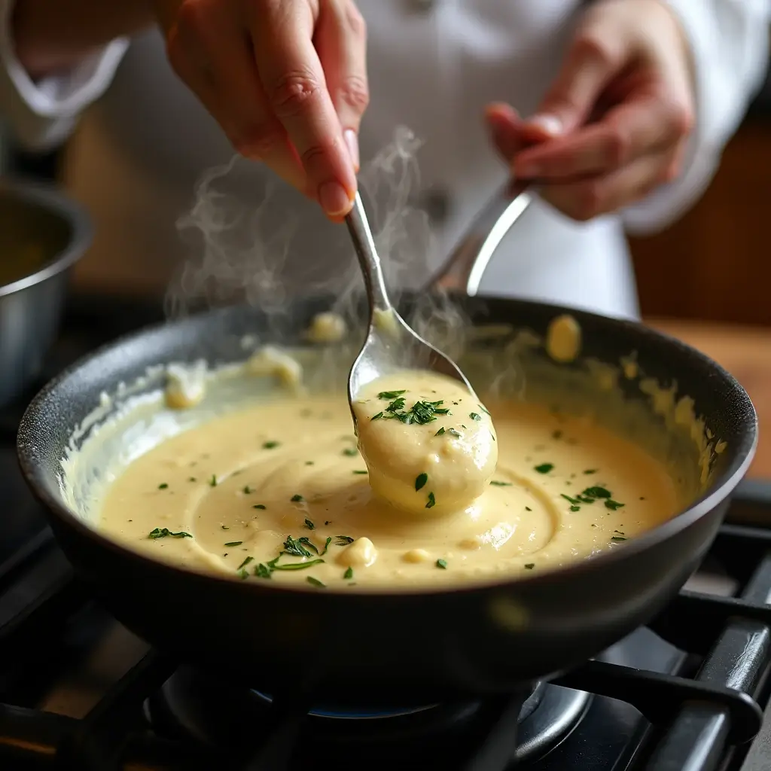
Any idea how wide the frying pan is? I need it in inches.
In reality, the frying pan is 9.3 inches wide.
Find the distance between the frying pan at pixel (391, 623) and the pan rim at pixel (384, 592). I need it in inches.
The pan rim at pixel (384, 592) lies at a distance from the frying pan at pixel (391, 623) of about 0.5 inches.
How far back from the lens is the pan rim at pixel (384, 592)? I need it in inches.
Along the camera's viewing axis, the pan rim at pixel (384, 592) is 20.8 inches out.
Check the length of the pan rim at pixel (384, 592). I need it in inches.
In the real world, the longest dimension of the pan rim at pixel (384, 592) is about 10.6 inches.
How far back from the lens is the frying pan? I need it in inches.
The scene depth at the frying pan is 20.9 inches.
